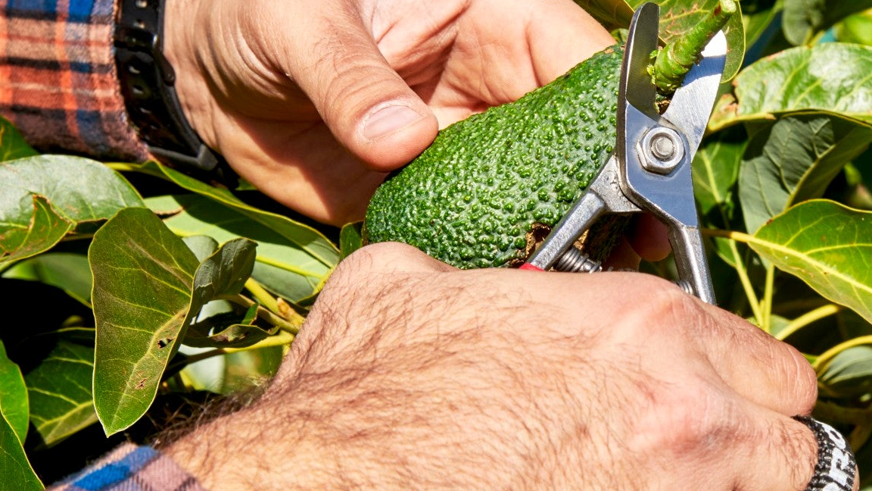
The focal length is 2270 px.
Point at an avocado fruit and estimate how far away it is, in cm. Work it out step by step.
Position in the image: (521, 163)
Endpoints: (365, 239), (734, 9)
Apparent size = √((734 - 365)² + (239 - 9)²) = 435 px
Physical size ≈ 10.7 cm
Depth = focal length × physical size / apparent size = 2270 × 10.7 / 435 = 55.8 cm
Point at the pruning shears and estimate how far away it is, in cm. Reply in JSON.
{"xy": [673, 199], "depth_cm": 55.8}
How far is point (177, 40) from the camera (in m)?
0.691
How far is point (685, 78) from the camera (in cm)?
56.6
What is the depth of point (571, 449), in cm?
51.5
